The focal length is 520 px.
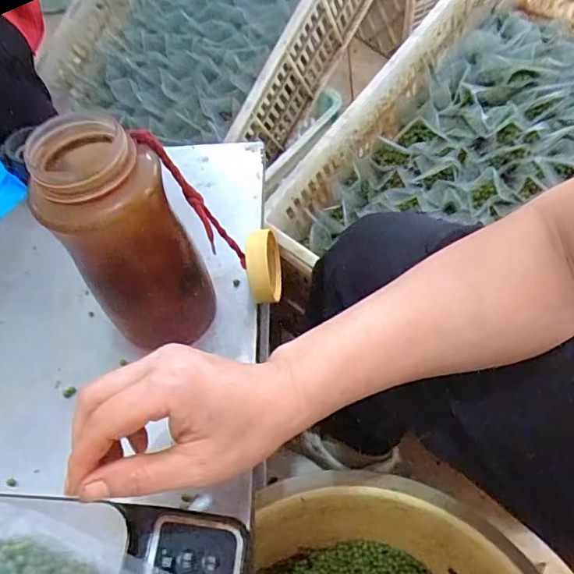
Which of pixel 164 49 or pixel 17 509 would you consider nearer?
pixel 17 509

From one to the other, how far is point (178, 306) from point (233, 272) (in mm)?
73

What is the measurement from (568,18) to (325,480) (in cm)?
83.3

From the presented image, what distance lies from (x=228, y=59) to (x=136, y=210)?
53.3 cm

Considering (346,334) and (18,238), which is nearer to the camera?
(346,334)

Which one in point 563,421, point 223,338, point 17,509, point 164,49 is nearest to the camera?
point 17,509

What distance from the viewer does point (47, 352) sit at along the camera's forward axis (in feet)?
1.526

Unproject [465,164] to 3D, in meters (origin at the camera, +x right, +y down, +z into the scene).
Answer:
(0.259, -0.177, 0.750)

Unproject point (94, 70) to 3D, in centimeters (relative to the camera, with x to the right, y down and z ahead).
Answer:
(-32.9, -37.0, 88.6)

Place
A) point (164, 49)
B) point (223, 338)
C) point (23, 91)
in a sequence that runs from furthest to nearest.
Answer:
point (164, 49), point (23, 91), point (223, 338)

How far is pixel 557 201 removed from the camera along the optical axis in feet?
1.112

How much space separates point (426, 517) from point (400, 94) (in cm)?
62.0

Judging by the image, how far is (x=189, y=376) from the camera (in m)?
0.278

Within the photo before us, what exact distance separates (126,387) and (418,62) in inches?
28.54

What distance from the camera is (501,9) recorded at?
2.749 feet

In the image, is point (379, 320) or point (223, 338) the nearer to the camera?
point (379, 320)

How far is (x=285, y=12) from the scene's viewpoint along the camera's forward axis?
0.829 m

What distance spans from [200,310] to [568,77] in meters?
0.672

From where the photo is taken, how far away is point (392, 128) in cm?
85.9

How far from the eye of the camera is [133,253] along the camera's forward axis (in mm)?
385

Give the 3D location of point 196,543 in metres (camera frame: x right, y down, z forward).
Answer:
(-0.059, 0.168, 0.340)

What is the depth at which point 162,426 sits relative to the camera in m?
0.273

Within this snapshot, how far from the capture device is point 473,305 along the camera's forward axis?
32.7 centimetres
